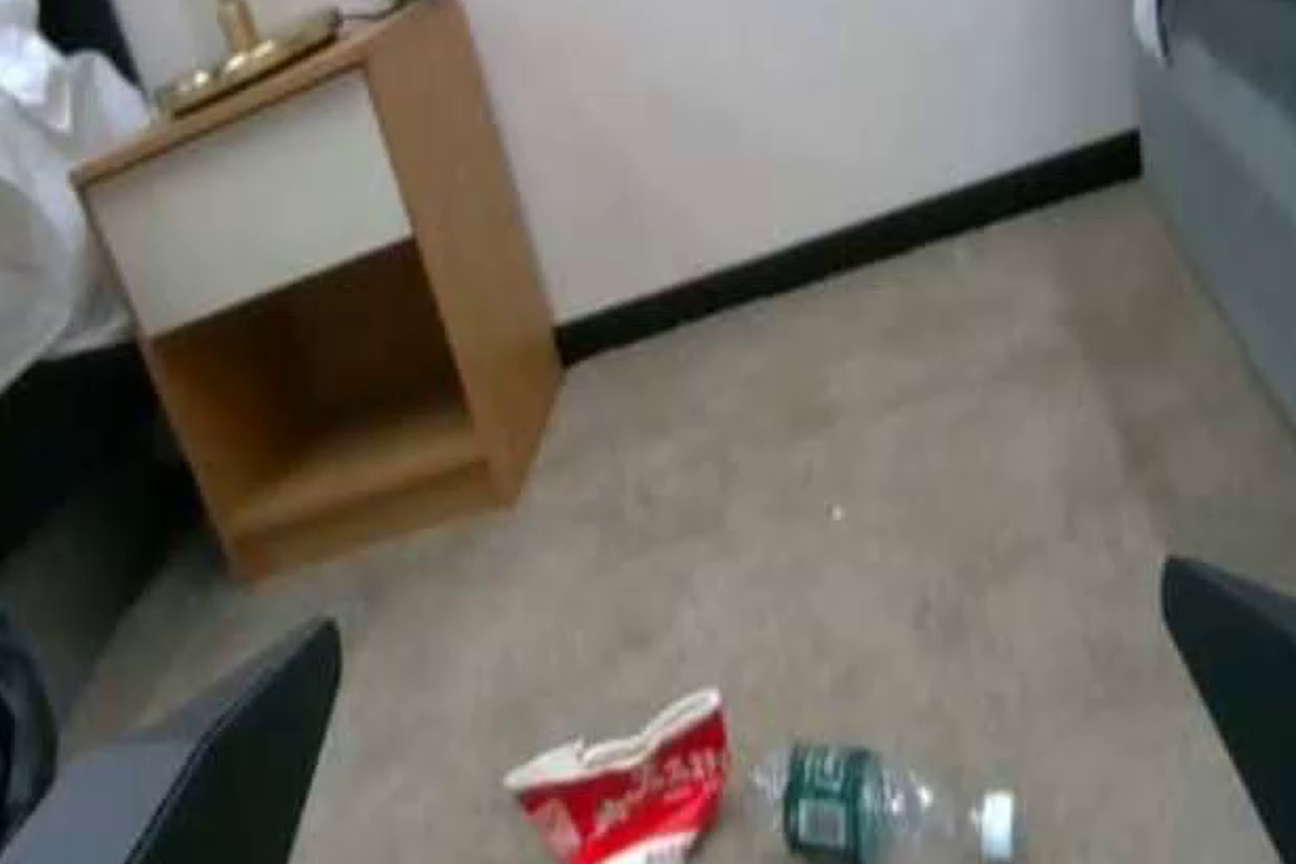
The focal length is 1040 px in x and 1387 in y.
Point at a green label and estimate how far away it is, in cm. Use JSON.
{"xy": [837, 778], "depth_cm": 68.7}
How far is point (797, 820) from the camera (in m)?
0.691
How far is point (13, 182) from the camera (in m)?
1.027
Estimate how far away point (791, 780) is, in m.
0.698
